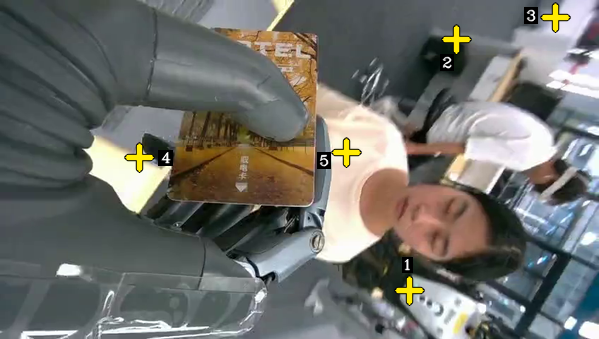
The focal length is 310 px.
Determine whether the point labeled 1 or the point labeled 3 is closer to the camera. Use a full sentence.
Between the point labeled 1 and the point labeled 3, the lens is nearest to the point labeled 1.
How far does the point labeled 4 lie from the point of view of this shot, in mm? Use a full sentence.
The camera is separated from the point labeled 4 by 515 mm.
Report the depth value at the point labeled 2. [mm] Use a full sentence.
Looking through the camera, the point labeled 2 is about 2469 mm away.
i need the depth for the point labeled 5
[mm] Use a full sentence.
Along the camera's viewing axis, the point labeled 5 is 758 mm out.
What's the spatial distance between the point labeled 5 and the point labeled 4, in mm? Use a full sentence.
The point labeled 5 and the point labeled 4 sit about 458 mm from each other.
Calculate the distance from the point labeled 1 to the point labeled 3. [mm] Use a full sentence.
Going straight from the point labeled 1 to the point labeled 3 covers 4116 mm.
